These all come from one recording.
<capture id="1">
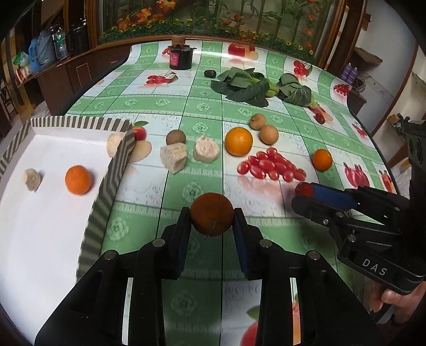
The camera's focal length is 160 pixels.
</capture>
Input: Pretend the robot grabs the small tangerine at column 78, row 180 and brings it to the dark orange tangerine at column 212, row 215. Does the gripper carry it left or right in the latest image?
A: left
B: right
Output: B
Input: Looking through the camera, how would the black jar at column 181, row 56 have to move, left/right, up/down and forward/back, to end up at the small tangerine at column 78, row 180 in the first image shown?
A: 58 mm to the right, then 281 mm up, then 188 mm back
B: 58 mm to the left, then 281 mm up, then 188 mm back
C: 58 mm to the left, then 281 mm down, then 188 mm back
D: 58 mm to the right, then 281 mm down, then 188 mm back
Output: C
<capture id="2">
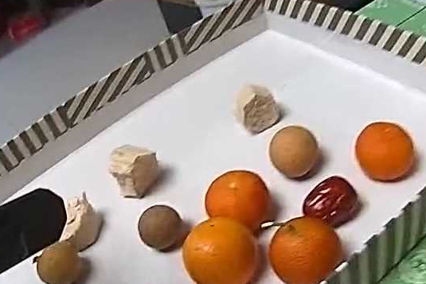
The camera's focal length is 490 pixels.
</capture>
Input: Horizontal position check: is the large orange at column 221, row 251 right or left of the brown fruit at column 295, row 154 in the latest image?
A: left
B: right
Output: A
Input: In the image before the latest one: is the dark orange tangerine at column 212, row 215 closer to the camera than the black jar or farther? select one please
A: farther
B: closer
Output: B
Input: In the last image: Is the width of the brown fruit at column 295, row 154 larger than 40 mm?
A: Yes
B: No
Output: B
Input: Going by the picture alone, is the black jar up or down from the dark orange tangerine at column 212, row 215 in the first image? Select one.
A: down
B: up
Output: B
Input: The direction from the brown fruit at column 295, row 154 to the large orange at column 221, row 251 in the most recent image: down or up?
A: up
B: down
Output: B
